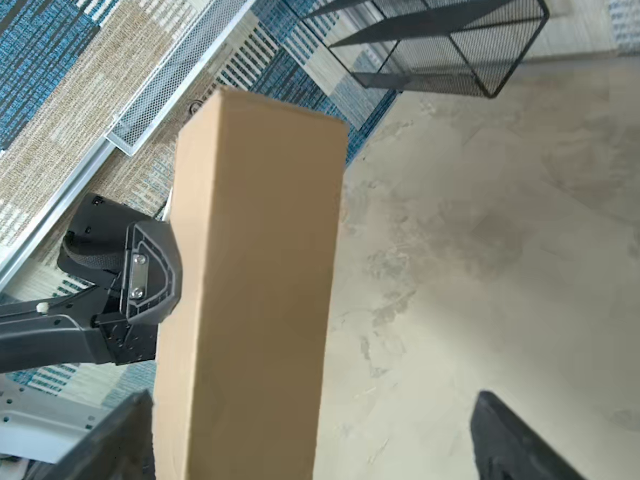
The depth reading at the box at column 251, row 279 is thirteen centimetres.
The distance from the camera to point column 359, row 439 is forty-four centimetres.
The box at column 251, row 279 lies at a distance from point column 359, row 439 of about thirty-eight centimetres.
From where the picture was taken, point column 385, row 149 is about seventy-one centimetres away.
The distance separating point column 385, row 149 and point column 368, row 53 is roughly twenty-five centimetres.
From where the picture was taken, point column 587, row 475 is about twenty-nine centimetres away.
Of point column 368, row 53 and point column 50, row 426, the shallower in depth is point column 50, row 426.
